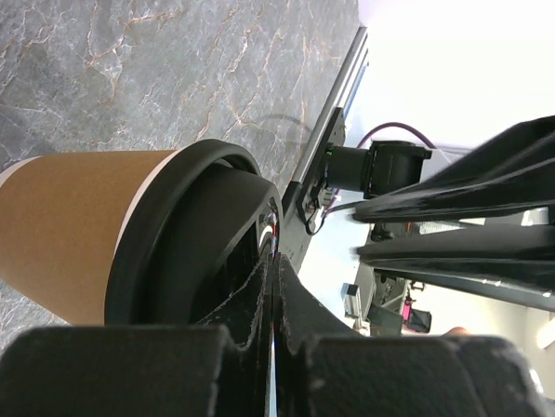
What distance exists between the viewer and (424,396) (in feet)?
0.099

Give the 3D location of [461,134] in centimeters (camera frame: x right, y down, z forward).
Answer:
(40.2, -16.1, 79.6)

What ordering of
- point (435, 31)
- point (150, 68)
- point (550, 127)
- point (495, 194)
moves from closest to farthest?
point (495, 194) < point (550, 127) < point (150, 68) < point (435, 31)

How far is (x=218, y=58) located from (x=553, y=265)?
0.248 metres

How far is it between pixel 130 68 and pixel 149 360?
0.204 metres

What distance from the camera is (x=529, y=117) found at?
70.8 cm

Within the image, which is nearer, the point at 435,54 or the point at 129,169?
the point at 129,169

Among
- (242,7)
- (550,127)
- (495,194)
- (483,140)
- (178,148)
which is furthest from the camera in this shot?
(483,140)

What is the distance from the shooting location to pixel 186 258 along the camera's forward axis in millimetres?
98

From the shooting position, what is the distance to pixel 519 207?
0.097 m

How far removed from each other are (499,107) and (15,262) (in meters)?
0.815

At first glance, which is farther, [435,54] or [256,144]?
[435,54]

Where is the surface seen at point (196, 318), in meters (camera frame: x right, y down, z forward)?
(-0.023, 0.031, 0.102)

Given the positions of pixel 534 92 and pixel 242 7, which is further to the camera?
pixel 534 92

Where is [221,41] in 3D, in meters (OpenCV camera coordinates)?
(-0.042, -0.125, 0.275)

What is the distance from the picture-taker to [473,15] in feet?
1.949

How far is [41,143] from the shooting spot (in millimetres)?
162

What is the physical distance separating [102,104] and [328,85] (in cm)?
39.8

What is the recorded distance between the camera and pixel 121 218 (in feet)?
0.334

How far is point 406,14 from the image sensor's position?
631mm

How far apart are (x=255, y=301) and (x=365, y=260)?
0.157 ft

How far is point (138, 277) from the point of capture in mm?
94

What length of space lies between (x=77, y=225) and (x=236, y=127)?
8.63 inches
